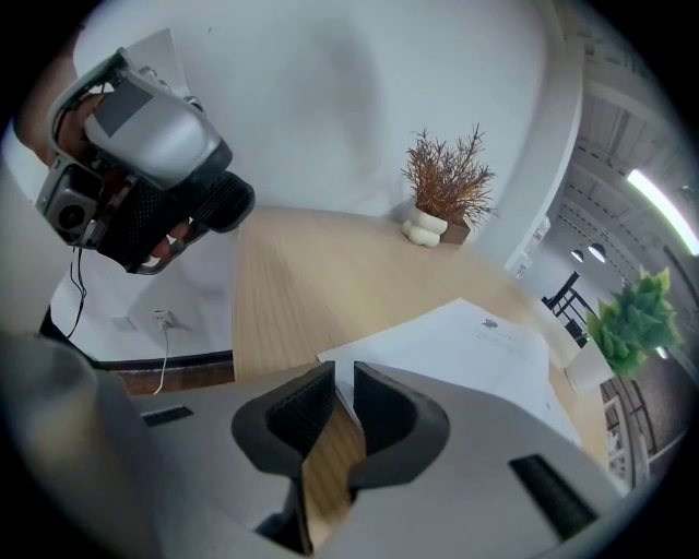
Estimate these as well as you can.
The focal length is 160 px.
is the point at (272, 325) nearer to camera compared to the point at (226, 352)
Yes
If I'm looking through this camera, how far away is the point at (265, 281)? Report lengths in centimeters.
17.3
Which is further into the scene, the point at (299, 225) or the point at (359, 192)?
point at (359, 192)
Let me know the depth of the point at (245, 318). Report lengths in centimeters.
13.1
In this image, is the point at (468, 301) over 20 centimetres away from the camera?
Yes
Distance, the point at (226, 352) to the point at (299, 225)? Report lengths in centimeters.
72.0
